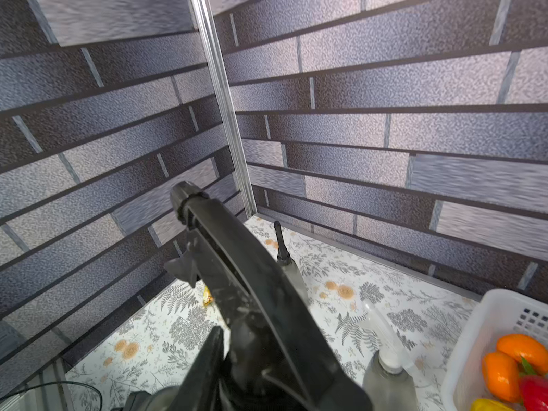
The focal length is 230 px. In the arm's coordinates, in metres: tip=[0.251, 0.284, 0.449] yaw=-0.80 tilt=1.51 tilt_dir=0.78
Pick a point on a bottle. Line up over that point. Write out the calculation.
Bottle: at (388, 383)
Where the gripper would land: below the image
Offset right in the image ≈ 0.133 m
Offset up in the image ≈ 0.114 m
Image right, in the arm's axes = (cos(yaw), sin(yaw)) = (cos(-0.80), sin(-0.80)) = (0.697, -0.717)
Image up, in the arm's axes = (-sin(yaw), cos(yaw)) = (0.717, 0.697)
Move = offset right × image right + offset up × image up = 0.133 × (0.697, -0.717) + 0.114 × (0.717, 0.697) = (0.174, -0.016) m
Target = tip + move = (0.251, 0.284) + (0.174, -0.016) = (0.425, 0.268) m
Length of the move = √(0.174² + (-0.016)²) = 0.175 m
Already lined up (within 0.02 m)? 0.175 ≥ 0.02, so no
